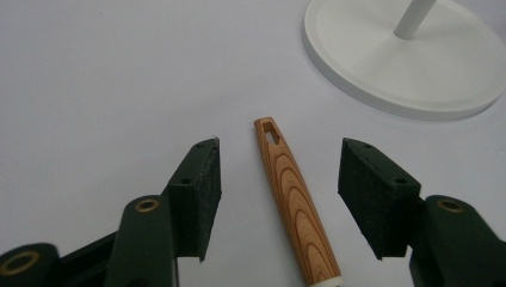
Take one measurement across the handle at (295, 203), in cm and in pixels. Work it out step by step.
Actual size ≈ 2.1 cm
Opposite edges: (279, 209), (310, 198)
Size in pixels = sqrt((310 - 279)^2 + (209 - 198)^2) = 33 px
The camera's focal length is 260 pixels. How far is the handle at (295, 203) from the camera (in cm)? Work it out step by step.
Depth = focal length * actual size / size in pixels = 260 * 2.1 / 33 = 16.5 cm
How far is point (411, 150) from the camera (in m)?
0.206
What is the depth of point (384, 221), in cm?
7.4
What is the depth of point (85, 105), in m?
0.213
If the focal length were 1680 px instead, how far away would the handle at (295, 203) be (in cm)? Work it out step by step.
Depth = focal length * actual size / size in pixels = 1680 * 2.1 / 33 = 106.9 cm
